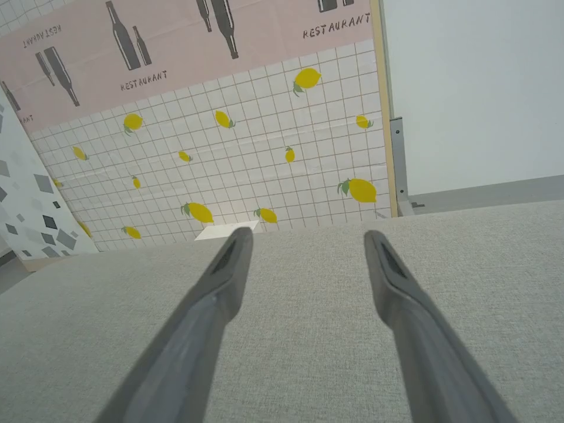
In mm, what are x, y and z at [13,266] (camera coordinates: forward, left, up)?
(1695, 1541, -315)

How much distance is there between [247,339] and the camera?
0.869 ft

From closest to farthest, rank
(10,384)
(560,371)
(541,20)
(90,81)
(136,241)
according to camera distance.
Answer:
(560,371) → (10,384) → (541,20) → (90,81) → (136,241)

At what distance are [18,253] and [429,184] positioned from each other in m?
1.906

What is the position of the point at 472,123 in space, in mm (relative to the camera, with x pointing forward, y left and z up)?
(887, -608, 282)

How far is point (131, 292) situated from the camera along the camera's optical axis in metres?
0.394

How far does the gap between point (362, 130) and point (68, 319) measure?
76.0 centimetres

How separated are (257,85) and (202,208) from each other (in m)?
0.476

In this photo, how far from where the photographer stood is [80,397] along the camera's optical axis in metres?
0.257

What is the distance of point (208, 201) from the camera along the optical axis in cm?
105.2

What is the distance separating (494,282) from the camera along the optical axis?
250mm

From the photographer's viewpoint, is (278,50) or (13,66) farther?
(13,66)

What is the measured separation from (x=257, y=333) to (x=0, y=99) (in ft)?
4.484

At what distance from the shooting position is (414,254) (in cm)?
31.4

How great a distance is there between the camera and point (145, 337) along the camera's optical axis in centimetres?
30.4

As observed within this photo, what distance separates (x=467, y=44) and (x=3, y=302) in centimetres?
123.2

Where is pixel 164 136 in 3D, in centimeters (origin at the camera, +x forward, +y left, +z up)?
(97.1, 38.5, 24.9)

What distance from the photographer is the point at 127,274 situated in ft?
1.470

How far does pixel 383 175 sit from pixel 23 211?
4.943 ft

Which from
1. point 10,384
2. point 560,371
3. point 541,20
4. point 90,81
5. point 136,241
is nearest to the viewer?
point 560,371

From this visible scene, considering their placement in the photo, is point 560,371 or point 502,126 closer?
point 560,371

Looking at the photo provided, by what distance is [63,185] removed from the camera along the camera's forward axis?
1.173 meters

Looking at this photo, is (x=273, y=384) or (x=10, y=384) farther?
(x=10, y=384)
